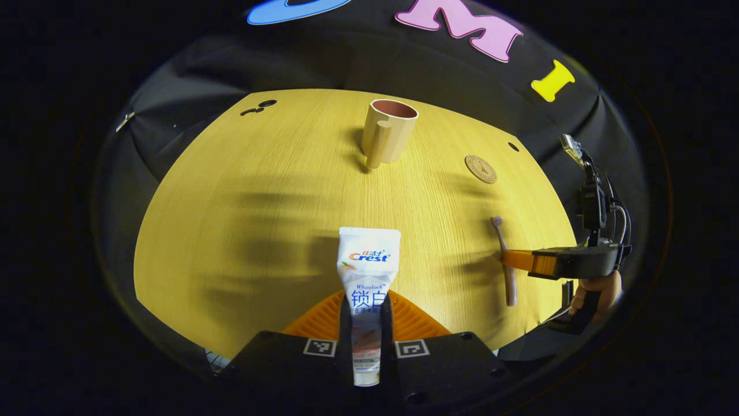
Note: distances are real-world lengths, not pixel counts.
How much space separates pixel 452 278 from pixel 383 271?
0.402 feet

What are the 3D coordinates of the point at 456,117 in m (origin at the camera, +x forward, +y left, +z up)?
(0.463, -0.278, 0.340)

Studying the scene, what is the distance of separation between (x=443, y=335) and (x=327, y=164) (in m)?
0.267

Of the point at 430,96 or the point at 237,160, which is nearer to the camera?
the point at 237,160

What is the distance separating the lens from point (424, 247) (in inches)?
8.60

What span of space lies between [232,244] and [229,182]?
0.379 ft

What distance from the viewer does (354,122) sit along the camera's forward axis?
34.3 centimetres

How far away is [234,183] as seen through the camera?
0.717 feet

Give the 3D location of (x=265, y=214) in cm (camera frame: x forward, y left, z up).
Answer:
(20.4, 12.8, -0.3)

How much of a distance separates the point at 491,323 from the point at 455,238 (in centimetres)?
15.6

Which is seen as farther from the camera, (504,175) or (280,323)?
(504,175)

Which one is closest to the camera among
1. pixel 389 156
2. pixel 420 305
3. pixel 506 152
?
pixel 420 305

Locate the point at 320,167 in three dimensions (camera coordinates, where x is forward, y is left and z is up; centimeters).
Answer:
(25.9, 7.1, 7.5)

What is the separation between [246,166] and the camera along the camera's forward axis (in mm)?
239

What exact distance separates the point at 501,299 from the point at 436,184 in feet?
0.765

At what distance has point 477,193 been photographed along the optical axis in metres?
0.290

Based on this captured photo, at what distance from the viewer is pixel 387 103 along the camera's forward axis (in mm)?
239

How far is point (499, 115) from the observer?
44.7cm

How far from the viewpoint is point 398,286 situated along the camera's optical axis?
0.613 ft

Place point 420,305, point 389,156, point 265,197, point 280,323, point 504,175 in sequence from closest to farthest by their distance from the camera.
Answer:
1. point 280,323
2. point 420,305
3. point 265,197
4. point 389,156
5. point 504,175

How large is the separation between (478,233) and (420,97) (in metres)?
0.481

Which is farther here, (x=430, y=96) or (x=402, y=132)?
(x=430, y=96)

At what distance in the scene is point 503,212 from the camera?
0.275 m
